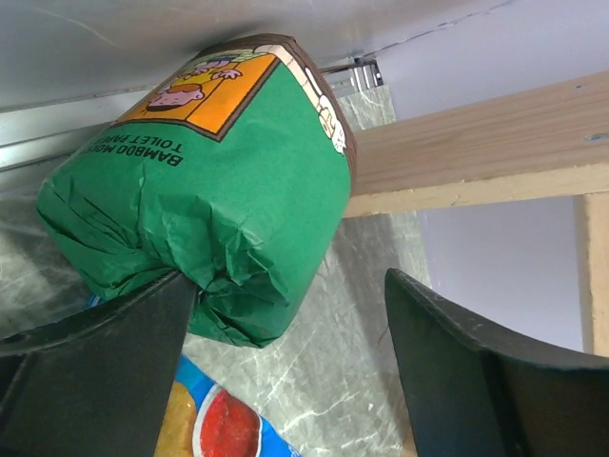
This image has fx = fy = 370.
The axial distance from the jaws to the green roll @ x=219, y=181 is 0.8 cm.
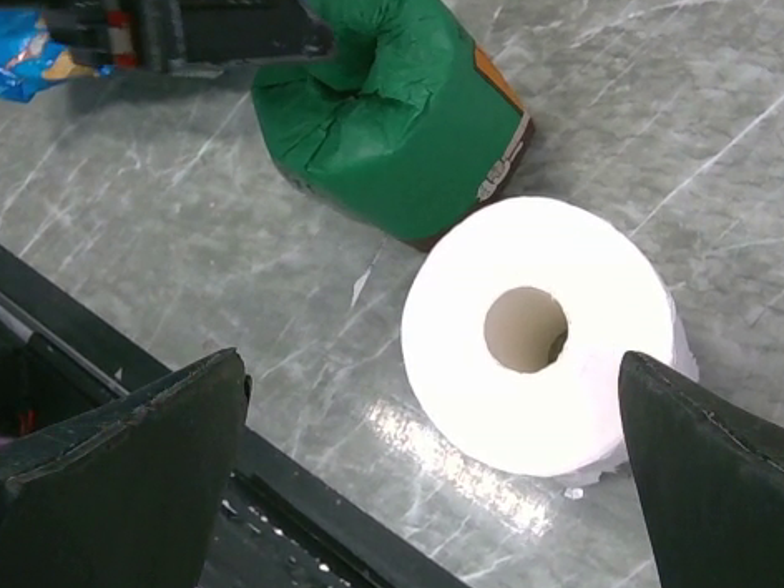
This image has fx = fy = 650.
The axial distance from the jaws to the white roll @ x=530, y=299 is 8.3 cm.
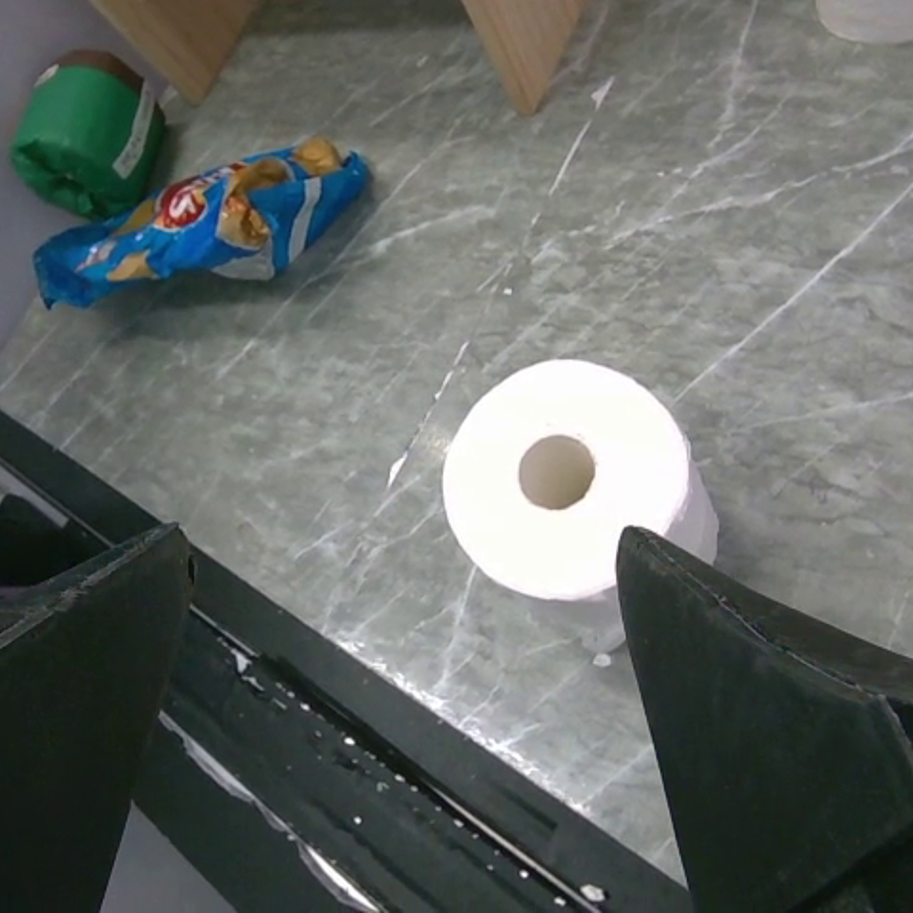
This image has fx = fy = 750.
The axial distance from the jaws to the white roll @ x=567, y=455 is 13.1 cm.
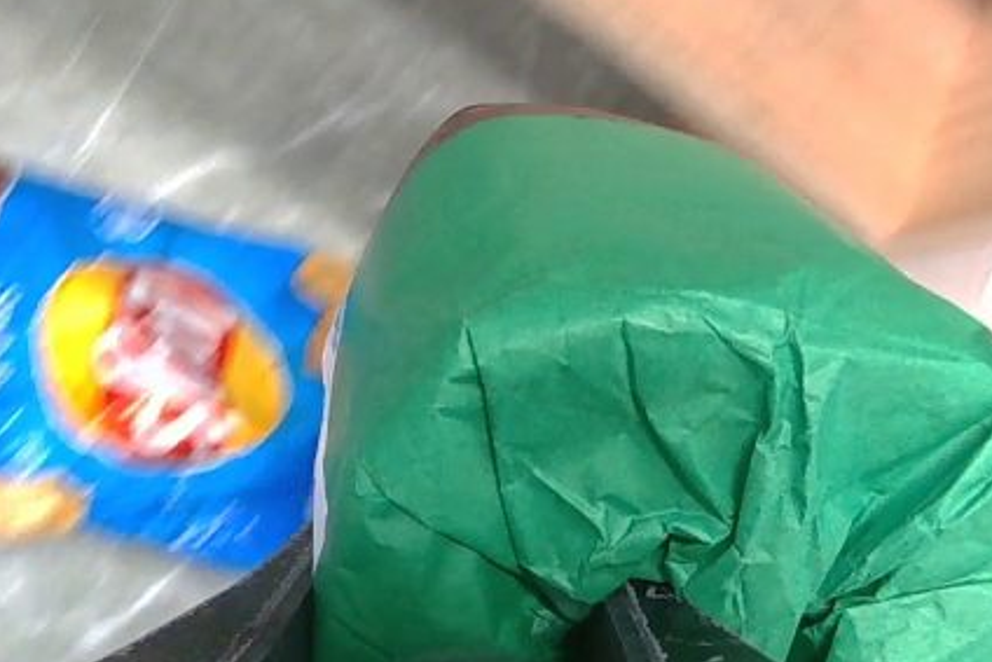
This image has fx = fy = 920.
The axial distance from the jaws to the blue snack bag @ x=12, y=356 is 15.1 cm.
